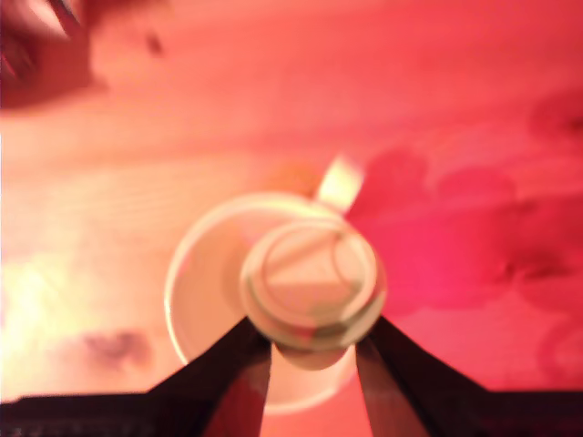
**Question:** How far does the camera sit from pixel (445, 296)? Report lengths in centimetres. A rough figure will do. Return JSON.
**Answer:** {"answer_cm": 23}

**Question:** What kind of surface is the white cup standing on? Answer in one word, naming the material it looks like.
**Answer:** wood

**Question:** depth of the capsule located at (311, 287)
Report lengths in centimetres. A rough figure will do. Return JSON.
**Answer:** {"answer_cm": 9}

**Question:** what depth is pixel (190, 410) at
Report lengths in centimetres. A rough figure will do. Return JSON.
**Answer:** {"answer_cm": 6}

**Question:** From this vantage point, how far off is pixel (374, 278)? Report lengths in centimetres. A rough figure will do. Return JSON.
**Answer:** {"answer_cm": 9}

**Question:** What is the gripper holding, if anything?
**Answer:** a small pale capsule-like object

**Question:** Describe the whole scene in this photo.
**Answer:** A dark two-fingered gripper reaches in from the bottom edge and holds a small, pale object with a round, rimmed top above a white cup with a handle. They are over a wooden surface washed in red and pink light, with a bright patch on the left. The picture is blurry, and there is a dark shape in the top left corner.

